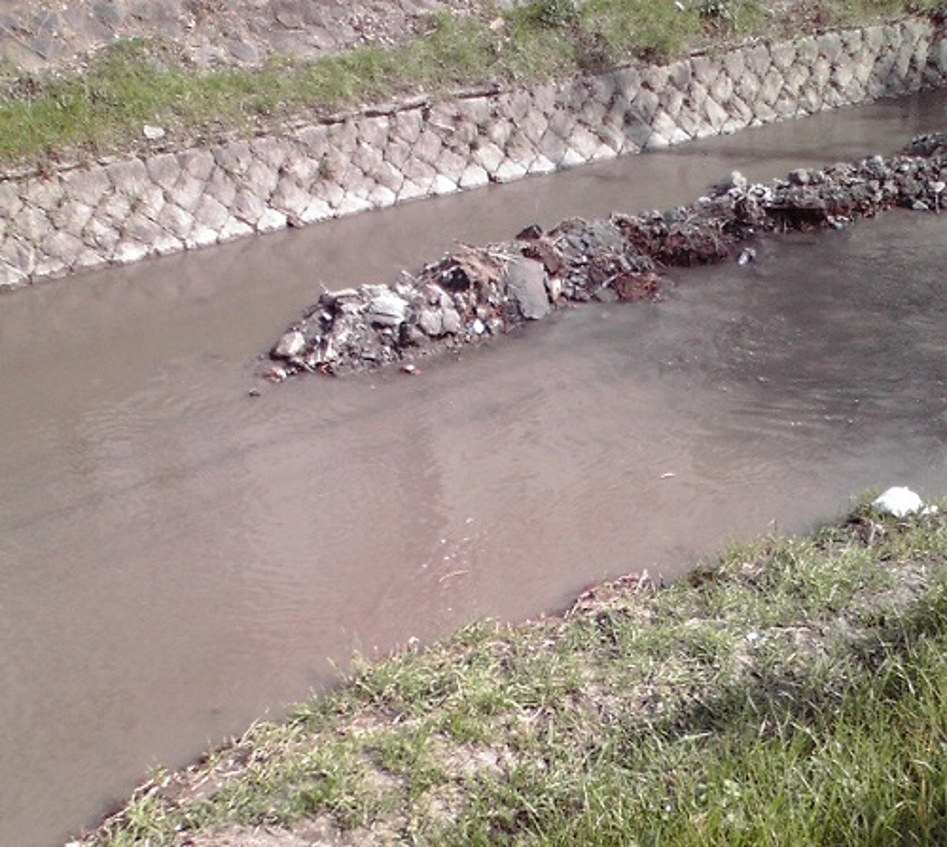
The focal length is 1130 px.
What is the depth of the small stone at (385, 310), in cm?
770.3
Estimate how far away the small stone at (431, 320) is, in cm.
778.5
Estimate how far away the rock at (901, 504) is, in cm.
523.0
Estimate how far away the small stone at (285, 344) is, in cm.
759.8
